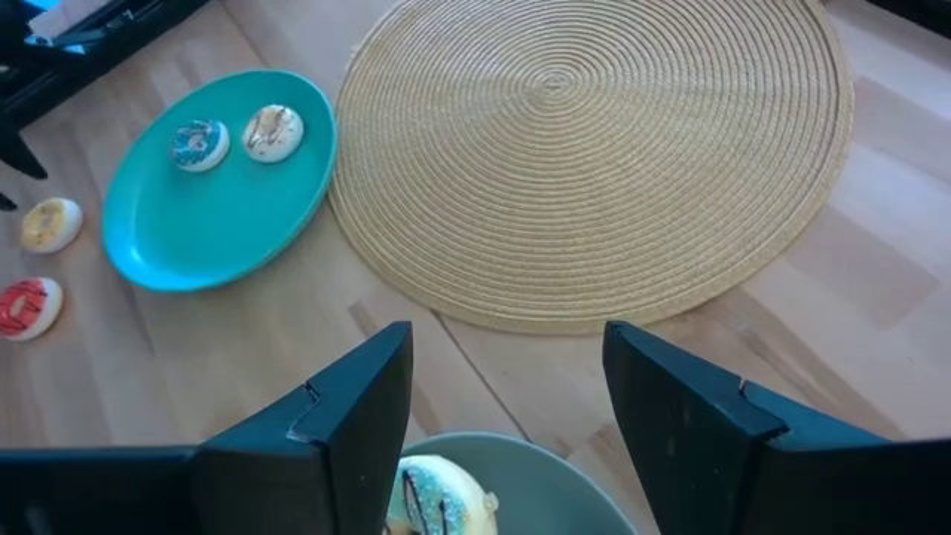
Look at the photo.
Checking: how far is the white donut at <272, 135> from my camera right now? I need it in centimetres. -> 37.9 centimetres
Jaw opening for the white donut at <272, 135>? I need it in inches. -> 2.0 inches
